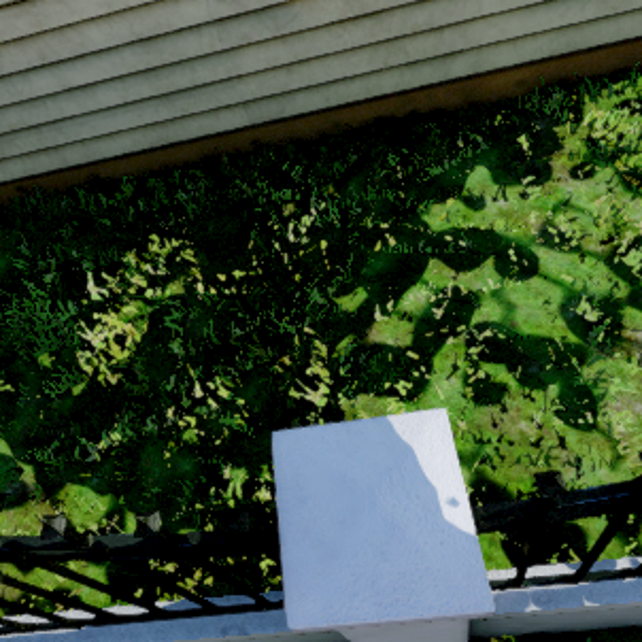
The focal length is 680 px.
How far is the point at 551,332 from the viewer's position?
431 cm

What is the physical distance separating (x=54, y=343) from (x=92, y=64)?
1.99m

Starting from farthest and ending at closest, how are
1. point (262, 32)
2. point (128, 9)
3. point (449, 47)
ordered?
point (449, 47)
point (262, 32)
point (128, 9)

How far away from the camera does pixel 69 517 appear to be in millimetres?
4217

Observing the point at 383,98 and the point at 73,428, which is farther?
the point at 383,98

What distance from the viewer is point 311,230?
4.92 m

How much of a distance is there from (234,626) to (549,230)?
3028mm

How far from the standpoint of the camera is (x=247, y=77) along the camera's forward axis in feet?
15.2

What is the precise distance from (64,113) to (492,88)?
10.5 feet

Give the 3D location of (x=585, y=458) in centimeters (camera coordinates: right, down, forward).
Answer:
(135, 67, 397)

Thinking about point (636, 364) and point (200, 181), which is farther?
point (200, 181)

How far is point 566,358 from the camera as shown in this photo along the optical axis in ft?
13.9

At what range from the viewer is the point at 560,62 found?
4952mm

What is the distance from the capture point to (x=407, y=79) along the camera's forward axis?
485 cm

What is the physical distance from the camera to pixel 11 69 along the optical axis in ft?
13.9

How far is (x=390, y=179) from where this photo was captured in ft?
16.5

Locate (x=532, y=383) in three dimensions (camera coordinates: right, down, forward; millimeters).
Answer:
(1166, 311, 4189)

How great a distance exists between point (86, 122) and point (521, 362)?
3403 mm

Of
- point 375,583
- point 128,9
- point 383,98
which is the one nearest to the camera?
point 375,583

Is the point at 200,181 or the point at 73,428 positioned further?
the point at 200,181

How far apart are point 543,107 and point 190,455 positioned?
3.50 metres

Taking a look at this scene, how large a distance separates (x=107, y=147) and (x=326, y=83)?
1770 millimetres

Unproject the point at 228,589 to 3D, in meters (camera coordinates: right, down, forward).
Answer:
(-0.53, 1.41, 3.90)
